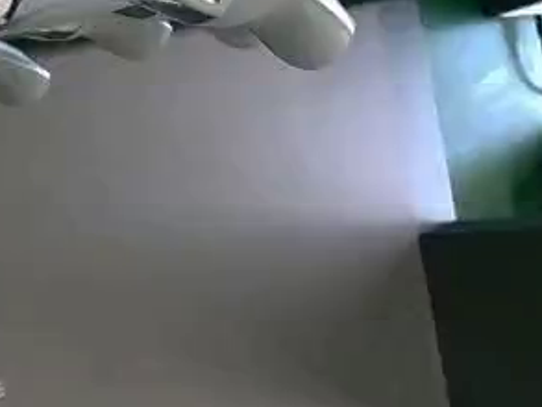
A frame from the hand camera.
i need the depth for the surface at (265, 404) about 402 mm
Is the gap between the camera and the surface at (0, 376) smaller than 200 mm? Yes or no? no
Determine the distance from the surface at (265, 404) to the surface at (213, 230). about 94 mm
